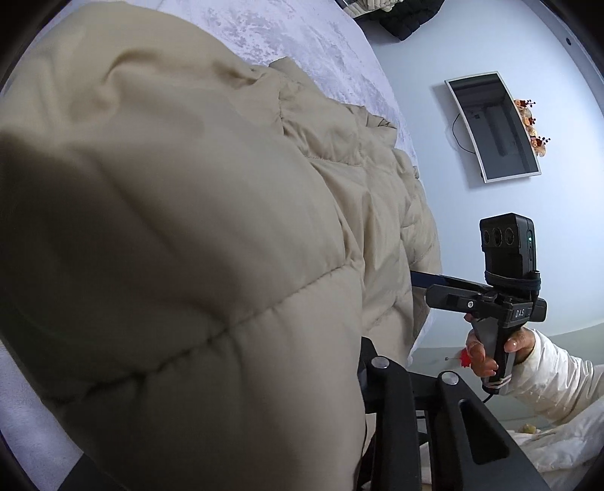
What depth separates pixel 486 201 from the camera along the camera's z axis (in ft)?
3.447

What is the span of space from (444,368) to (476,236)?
801 mm

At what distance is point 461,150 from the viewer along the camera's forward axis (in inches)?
42.85

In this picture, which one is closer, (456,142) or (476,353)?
(476,353)

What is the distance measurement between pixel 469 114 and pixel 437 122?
10.06 inches

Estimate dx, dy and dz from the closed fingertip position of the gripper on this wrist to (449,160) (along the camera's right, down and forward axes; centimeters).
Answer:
(92.6, -64.5, 102.5)

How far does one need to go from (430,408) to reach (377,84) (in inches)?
34.88

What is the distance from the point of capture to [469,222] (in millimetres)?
1140

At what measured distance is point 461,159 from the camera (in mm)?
1103

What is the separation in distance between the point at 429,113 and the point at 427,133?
0.167 metres

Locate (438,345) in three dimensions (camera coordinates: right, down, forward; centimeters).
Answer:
(86.7, 55.3, 121.0)

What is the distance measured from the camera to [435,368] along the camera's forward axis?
102.8 cm

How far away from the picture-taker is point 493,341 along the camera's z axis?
18.2cm

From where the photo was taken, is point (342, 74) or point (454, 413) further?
point (342, 74)

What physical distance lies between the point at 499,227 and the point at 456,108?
1524 millimetres

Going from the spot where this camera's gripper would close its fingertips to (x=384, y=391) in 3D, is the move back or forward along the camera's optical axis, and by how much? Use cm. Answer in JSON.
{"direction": "back", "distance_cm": 6.7}

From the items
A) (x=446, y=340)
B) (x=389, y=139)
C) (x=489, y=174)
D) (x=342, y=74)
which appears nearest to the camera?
(x=389, y=139)

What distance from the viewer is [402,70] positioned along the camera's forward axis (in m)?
1.199

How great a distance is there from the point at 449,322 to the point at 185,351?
1.499 m

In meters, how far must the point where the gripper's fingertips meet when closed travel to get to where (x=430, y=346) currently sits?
1.471

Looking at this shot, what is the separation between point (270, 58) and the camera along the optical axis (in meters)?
0.234

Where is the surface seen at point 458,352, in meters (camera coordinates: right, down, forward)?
(0.895, 0.542, 1.030)

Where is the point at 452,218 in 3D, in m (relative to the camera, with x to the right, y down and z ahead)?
(0.920, -0.239, 1.196)

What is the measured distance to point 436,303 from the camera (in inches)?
6.80

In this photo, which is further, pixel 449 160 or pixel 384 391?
pixel 449 160

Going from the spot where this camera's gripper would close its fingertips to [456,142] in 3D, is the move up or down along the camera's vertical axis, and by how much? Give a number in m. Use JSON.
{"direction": "up", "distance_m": 0.765}

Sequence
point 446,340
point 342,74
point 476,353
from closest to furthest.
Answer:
point 476,353, point 342,74, point 446,340
